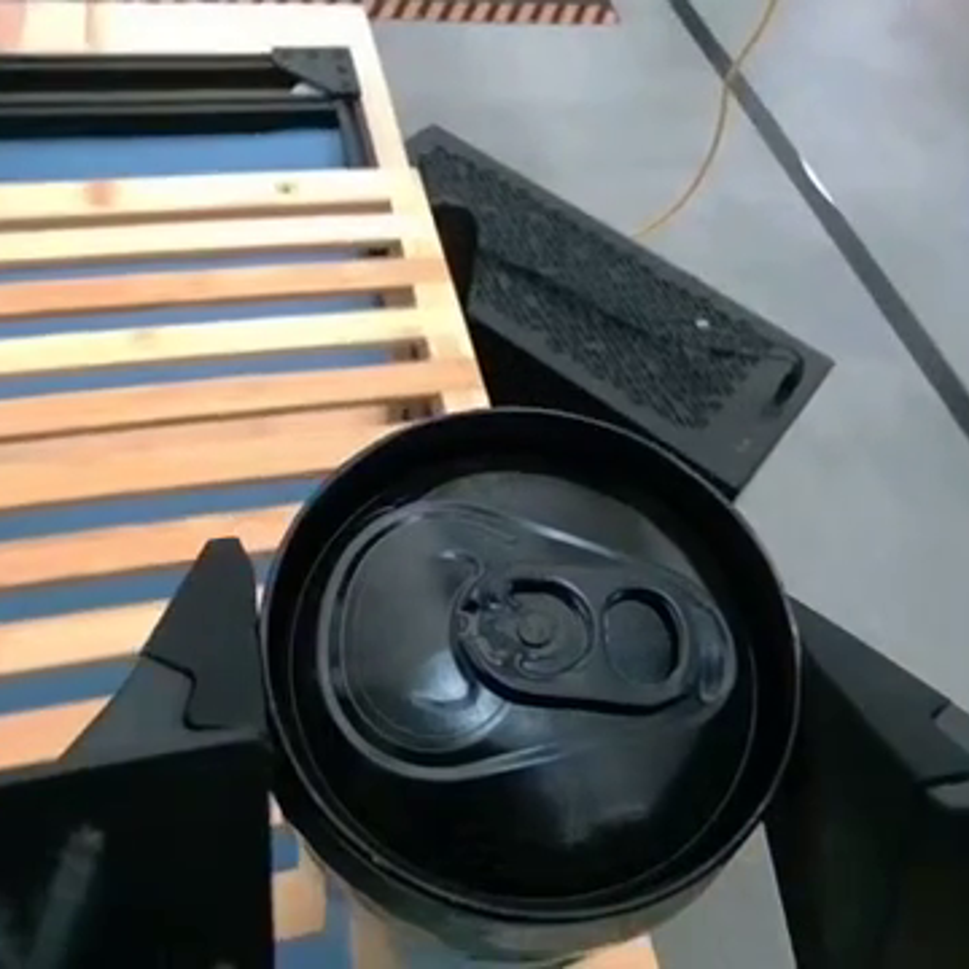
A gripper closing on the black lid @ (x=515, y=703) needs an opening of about 5.0 centimetres.
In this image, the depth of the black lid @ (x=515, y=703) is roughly 9.1 centimetres.
